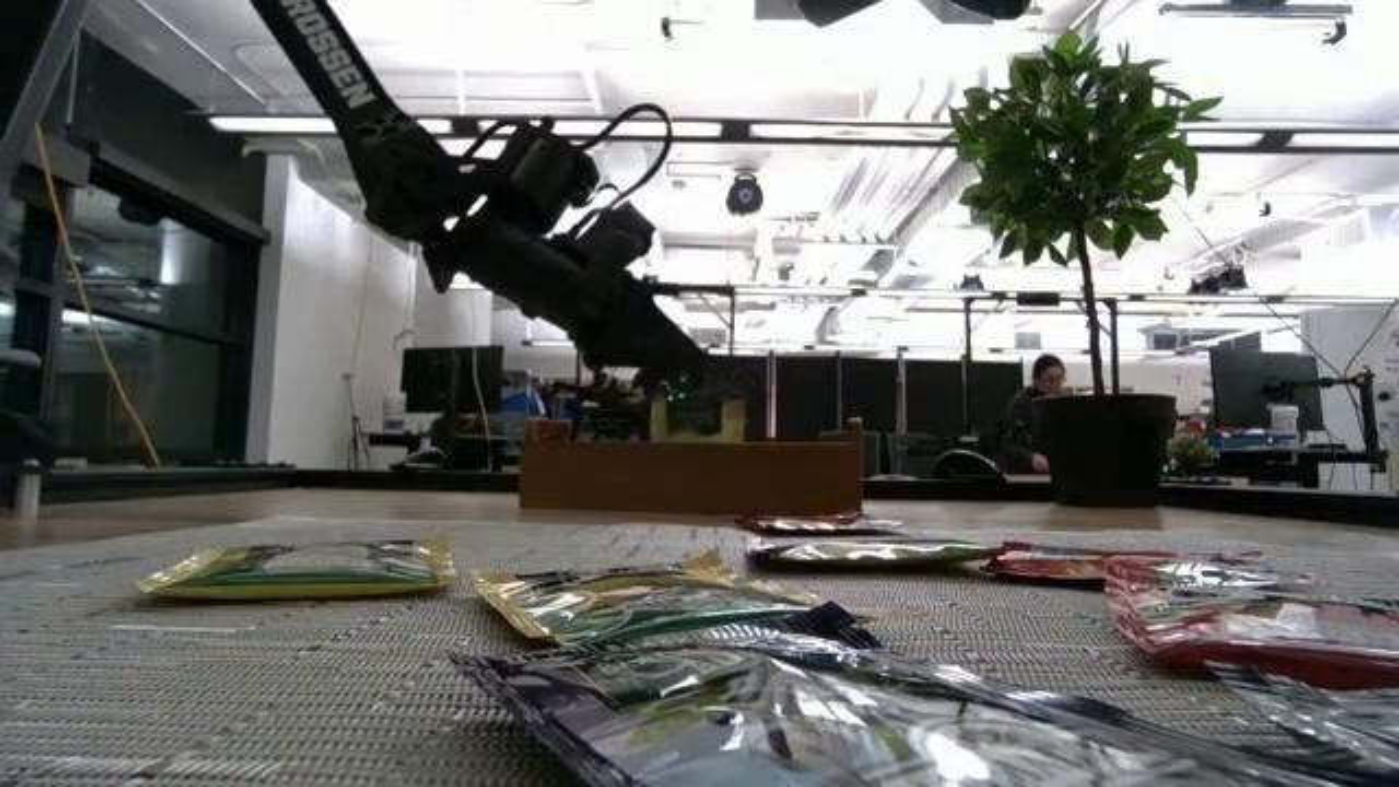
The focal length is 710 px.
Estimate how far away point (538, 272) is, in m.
0.523
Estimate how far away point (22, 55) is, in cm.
40.1
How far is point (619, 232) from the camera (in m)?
0.467
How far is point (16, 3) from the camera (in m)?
0.402
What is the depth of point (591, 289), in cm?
45.5
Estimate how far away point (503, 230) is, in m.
0.528
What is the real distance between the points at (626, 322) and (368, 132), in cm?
21.6
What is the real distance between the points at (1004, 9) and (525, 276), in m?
0.343
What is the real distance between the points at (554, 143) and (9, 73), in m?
0.315
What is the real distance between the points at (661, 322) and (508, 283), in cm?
11.7
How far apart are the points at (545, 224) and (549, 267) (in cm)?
7.3
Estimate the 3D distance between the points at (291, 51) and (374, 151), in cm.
9.1
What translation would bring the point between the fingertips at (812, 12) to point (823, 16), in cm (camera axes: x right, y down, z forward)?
0.5, 0.2, 0.0
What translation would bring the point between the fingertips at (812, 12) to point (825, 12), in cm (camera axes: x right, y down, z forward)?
0.6, 0.0, -0.1
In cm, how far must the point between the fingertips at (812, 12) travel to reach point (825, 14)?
0.6
